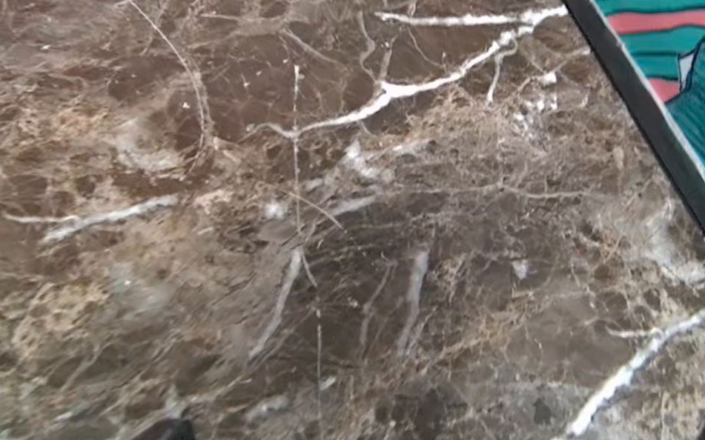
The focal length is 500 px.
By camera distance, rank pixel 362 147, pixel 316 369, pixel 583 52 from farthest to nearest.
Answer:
pixel 583 52
pixel 362 147
pixel 316 369

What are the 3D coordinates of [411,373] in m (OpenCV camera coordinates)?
(0.025, 0.056, 0.204)

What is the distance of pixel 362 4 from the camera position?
266 millimetres

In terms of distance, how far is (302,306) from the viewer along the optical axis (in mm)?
212

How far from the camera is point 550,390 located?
0.664 ft

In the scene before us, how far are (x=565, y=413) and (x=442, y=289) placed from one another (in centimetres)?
6.8

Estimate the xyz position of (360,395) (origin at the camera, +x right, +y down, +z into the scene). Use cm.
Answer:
(0.5, 6.2, 20.1)

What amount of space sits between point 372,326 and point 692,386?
0.14m

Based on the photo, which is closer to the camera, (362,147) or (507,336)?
(507,336)

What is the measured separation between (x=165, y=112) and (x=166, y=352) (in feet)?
0.32

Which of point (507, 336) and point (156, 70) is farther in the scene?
point (156, 70)

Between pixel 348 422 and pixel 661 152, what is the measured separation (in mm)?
201

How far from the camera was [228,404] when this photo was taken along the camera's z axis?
20.0cm

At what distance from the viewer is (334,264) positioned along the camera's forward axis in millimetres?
218

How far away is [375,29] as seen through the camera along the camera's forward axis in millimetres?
261

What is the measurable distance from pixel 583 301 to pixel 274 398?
13.4 centimetres

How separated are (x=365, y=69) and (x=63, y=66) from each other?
0.441ft

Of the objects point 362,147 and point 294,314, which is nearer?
point 294,314

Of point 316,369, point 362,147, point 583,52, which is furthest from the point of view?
point 583,52

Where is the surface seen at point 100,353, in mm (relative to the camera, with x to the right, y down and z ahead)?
(-87, 43, 205)

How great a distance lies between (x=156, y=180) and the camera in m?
0.23

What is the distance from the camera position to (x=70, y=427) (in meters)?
0.20

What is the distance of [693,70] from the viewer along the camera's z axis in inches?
10.82
